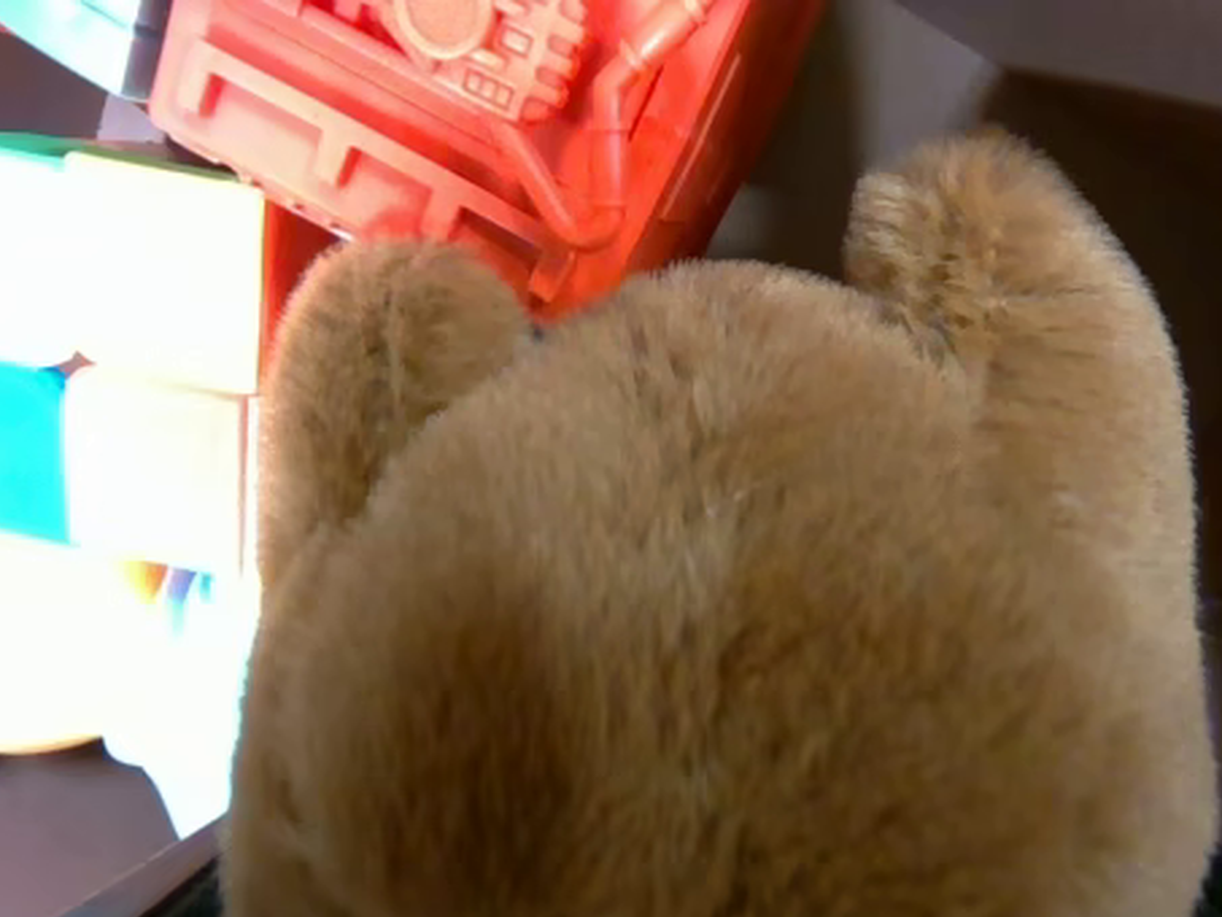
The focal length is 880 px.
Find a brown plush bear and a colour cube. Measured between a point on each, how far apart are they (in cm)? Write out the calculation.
Brown plush bear: at (735, 592), depth ≈ 5.6 cm
Colour cube: at (76, 324), depth ≈ 10.4 cm
Gap in the image plane ≈ 8.2 cm
Depth gap = 10.4 - 5.6 = 4.8 cm
Total distance = sqrt(gap in the image plane^2 + depth gap^2) = sqrt(8.2^2 + 4.8^2) = 9.5 cm
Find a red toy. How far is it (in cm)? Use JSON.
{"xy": [492, 136], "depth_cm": 8.7}
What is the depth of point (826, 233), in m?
0.131
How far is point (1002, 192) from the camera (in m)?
0.068
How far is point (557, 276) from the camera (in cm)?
9.2
